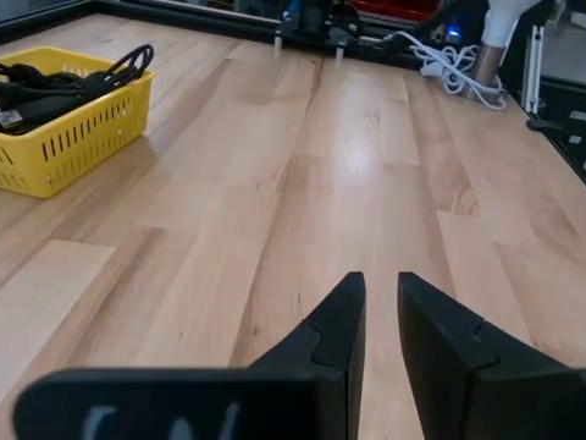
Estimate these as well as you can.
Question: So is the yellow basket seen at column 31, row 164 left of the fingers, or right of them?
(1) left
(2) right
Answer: 1

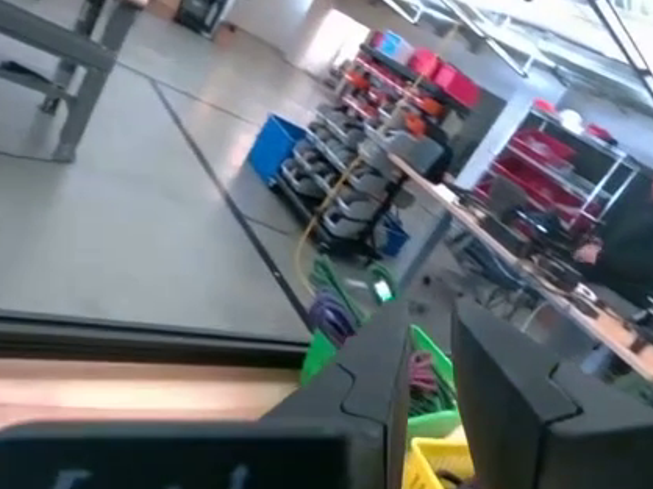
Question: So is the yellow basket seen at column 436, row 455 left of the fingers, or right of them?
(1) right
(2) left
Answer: 1

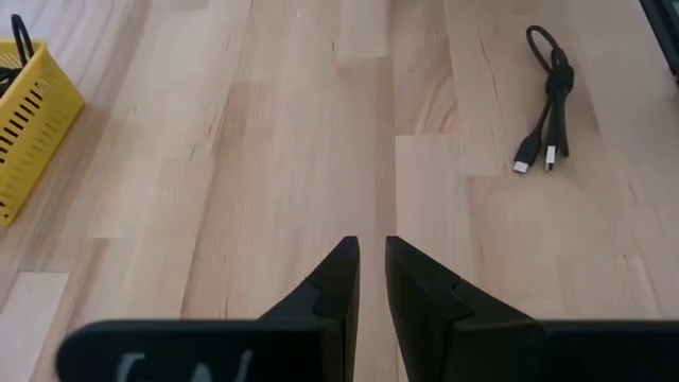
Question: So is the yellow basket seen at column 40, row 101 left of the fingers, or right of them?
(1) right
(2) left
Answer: 2

